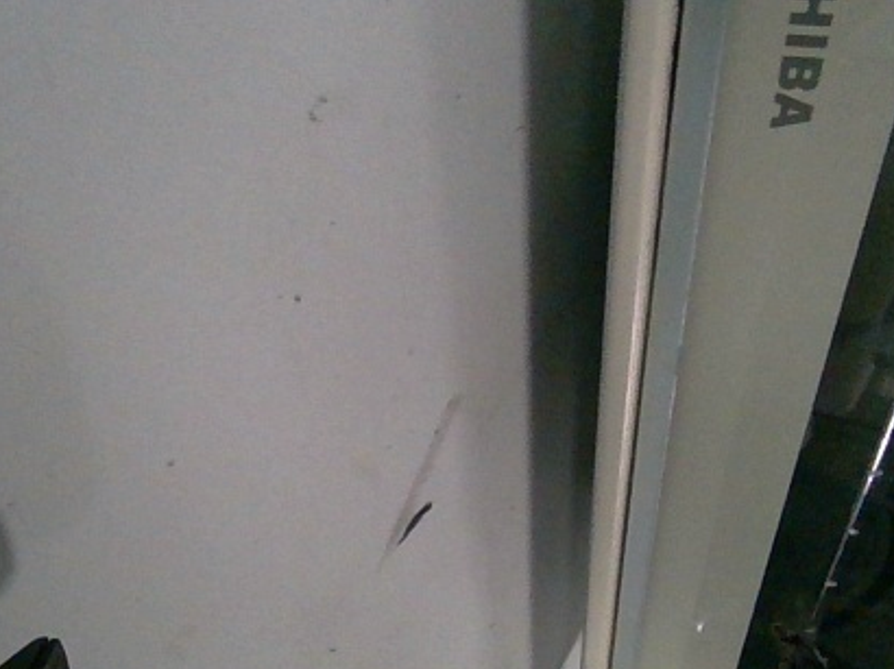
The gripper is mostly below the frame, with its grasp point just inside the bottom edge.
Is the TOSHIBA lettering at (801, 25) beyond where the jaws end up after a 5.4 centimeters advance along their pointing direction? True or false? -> True
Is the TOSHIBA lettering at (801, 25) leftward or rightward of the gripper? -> Right
